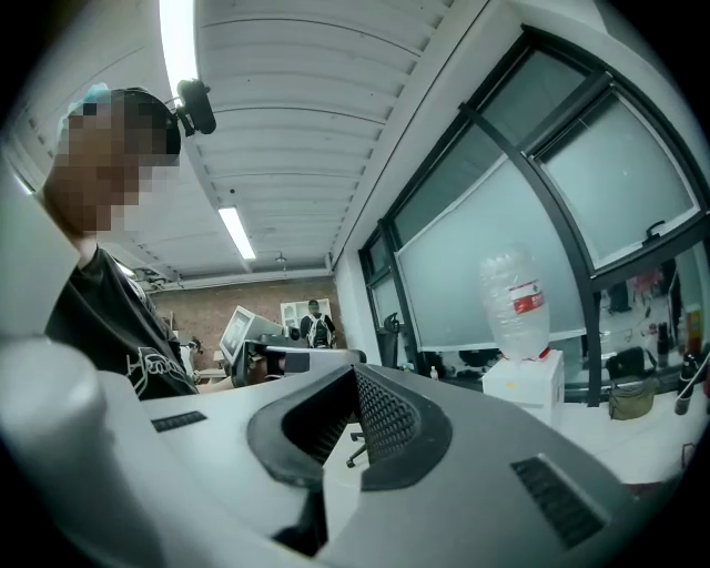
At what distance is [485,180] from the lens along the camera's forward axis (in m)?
0.950

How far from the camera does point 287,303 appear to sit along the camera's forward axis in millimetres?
3402

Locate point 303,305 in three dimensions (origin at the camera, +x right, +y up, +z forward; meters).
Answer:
(-1.127, -0.522, 3.476)

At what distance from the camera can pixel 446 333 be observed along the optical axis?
151.0cm

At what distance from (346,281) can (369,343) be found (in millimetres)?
1277

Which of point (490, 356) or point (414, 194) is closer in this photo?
point (490, 356)

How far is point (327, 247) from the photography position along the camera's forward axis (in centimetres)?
356.7

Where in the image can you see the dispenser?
[521, 388]

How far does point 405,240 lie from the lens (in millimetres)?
2082

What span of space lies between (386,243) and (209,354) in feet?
13.262

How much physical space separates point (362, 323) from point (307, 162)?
246.8 centimetres

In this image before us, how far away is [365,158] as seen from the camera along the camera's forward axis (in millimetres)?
1651

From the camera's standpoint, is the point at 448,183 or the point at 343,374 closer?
the point at 343,374

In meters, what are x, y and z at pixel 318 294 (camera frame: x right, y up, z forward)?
(-0.859, -0.307, 3.816)

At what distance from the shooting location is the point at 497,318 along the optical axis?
0.553 meters

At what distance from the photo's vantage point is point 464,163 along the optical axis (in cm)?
110.3

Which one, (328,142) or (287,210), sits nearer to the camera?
(328,142)
